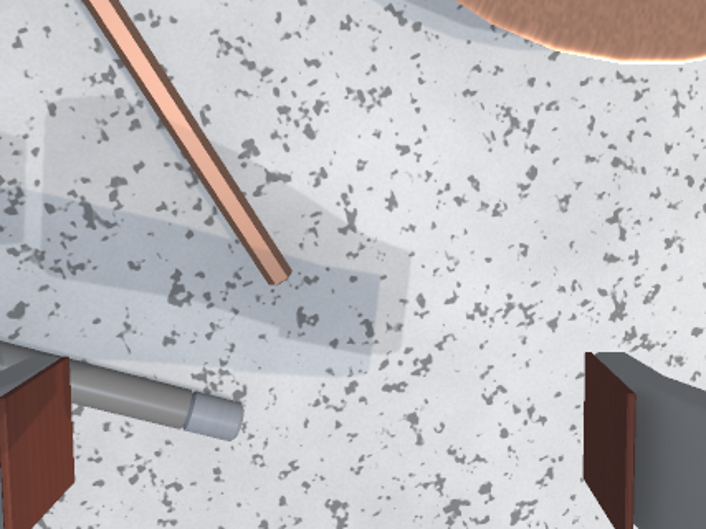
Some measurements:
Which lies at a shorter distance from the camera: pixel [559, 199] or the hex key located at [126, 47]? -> Going with the hex key located at [126, 47].
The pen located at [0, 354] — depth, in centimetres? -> Close to 17.4 cm.
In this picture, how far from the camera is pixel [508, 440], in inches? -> 8.4 in, roughly.
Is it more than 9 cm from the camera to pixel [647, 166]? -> yes
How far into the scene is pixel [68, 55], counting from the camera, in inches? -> That's 6.6 in.
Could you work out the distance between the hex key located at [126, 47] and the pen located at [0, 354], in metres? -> I get 0.069 m.
